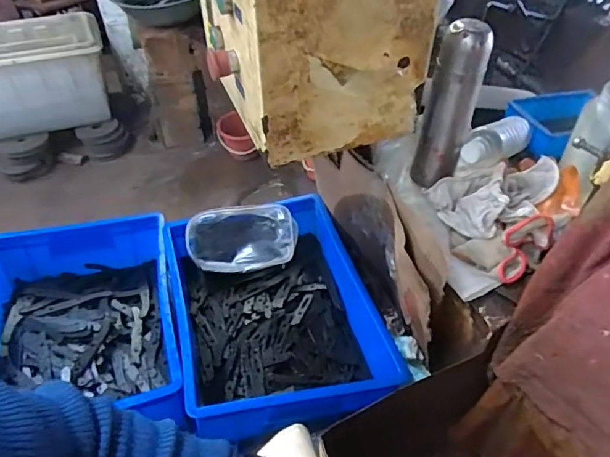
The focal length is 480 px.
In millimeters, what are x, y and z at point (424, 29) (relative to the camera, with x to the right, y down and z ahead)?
(129, -215, 513)

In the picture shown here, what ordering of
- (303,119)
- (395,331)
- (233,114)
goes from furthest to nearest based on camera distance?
1. (233,114)
2. (395,331)
3. (303,119)

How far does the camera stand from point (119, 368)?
0.762 metres

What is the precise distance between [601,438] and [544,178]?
0.340 metres

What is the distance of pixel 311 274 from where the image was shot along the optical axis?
912 millimetres

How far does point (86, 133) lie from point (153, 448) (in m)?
2.182

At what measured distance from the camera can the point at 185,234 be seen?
33.88 inches

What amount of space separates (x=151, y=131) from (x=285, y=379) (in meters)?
1.863

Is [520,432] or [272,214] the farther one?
[272,214]

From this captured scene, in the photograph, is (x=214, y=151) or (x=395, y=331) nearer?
(x=395, y=331)

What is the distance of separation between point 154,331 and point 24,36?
6.609ft

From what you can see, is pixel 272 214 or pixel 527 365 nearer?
pixel 527 365

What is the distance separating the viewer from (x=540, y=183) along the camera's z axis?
631mm

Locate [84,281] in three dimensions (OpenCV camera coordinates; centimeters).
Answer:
(-42.8, 10.4, 94.1)

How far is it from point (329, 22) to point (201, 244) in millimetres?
511

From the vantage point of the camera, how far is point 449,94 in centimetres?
64.5

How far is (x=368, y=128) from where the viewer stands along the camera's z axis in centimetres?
57.2

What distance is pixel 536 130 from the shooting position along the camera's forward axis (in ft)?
2.705

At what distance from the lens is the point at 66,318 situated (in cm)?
82.0

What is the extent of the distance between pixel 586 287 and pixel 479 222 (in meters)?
0.171

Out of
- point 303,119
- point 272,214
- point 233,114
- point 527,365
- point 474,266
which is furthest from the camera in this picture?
point 233,114

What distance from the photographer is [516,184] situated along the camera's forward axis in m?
0.619

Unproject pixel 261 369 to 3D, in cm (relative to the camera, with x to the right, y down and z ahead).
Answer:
(-6.9, 22.2, 75.9)
